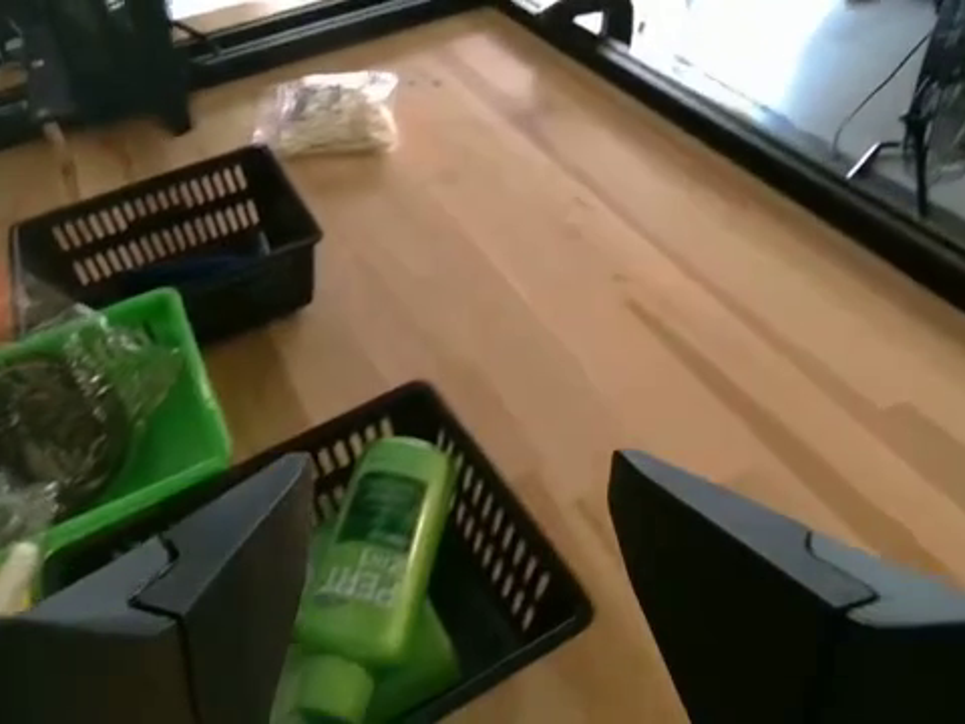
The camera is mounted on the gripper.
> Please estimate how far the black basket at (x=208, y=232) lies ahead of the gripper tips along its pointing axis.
31.8 cm
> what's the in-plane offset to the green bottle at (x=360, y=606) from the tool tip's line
left 2.6 cm; down 8.8 cm
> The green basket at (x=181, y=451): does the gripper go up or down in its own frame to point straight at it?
down
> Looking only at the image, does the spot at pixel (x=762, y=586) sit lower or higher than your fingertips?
lower
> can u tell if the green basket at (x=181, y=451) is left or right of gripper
left
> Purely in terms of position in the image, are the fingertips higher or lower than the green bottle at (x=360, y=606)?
higher
